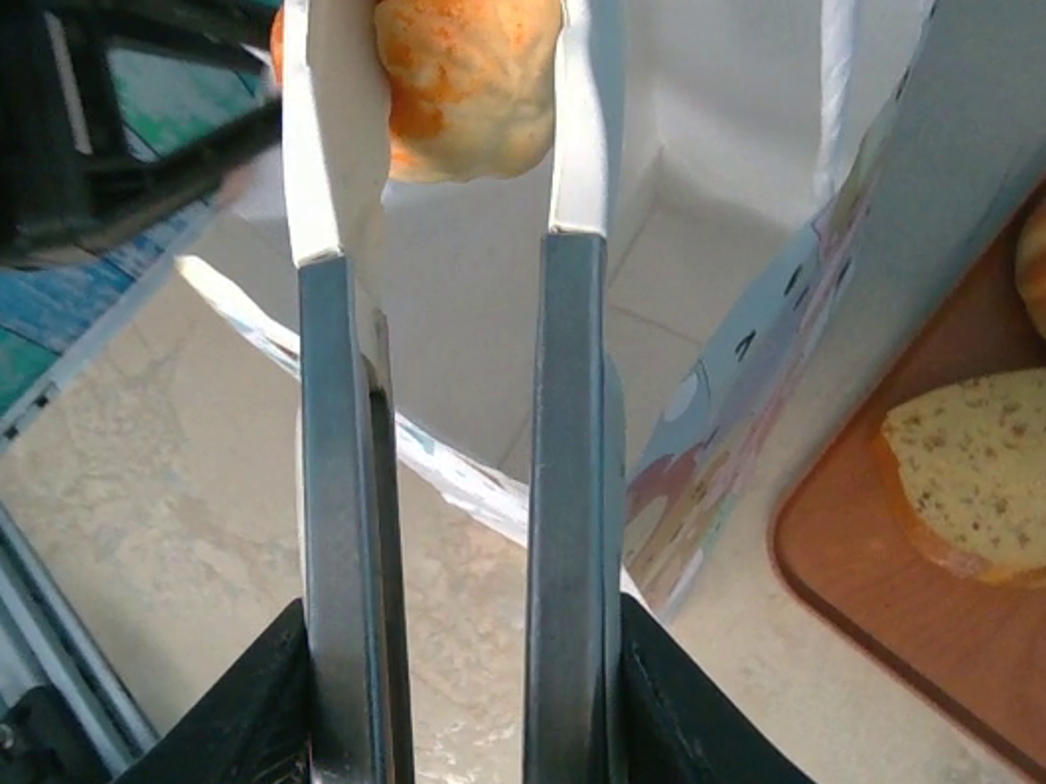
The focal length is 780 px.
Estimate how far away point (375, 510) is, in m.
0.086
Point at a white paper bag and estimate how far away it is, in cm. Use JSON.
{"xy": [717, 198], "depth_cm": 41.2}
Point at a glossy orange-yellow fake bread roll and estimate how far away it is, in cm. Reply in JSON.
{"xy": [454, 40], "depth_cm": 11.9}
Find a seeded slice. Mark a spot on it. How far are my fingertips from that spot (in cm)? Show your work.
Where the fingertips would meet: at (462, 634), depth ≈ 9.6 cm
Seeded slice: at (983, 470), depth ≈ 32.5 cm
Ahead = object depth − fingertip depth = 32.5 − 9.6 = 22.9 cm
Right of the fingertips ≈ 22.5 cm
Down from the fingertips ≈ 1.0 cm
Distance = √(ahead² + right² + down²) = √(22.9² + 22.5² + 1.0²) = 32.1 cm
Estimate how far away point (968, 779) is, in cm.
31.2
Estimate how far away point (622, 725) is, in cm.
7.7
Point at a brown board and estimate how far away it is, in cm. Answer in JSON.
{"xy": [924, 593], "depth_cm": 33.6}
